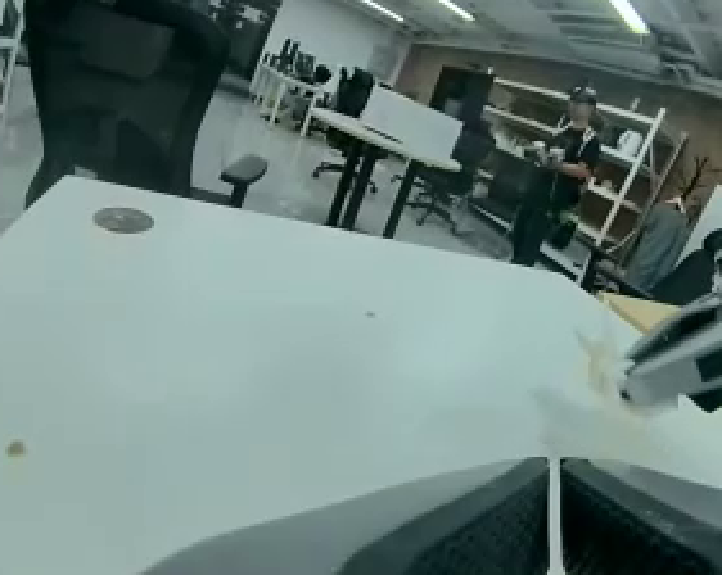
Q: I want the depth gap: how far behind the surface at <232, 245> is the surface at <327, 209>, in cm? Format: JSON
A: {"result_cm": 276}
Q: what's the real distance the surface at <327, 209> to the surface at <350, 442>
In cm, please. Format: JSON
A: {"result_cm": 303}
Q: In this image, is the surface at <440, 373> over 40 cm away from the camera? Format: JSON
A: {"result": false}
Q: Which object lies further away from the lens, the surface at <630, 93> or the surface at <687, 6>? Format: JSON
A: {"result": "surface at <630, 93>"}
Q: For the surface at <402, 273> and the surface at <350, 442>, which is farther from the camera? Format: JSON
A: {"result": "surface at <402, 273>"}
